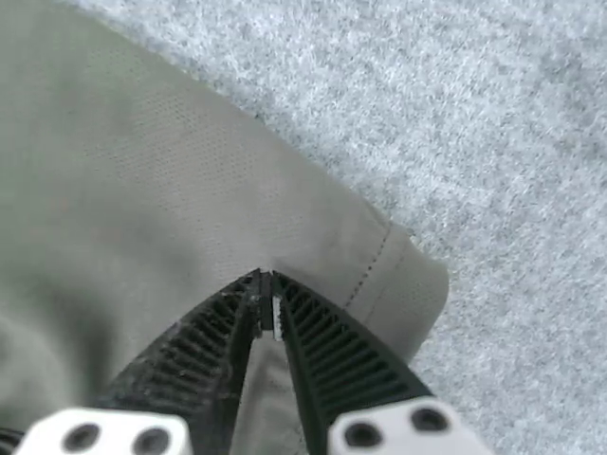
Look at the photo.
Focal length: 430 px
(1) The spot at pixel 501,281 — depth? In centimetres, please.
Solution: Close to 16.0 cm.
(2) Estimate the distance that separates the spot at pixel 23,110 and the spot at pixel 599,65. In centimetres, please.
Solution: Roughly 18.7 cm.
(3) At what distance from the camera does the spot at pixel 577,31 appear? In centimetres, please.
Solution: 14.2 cm.
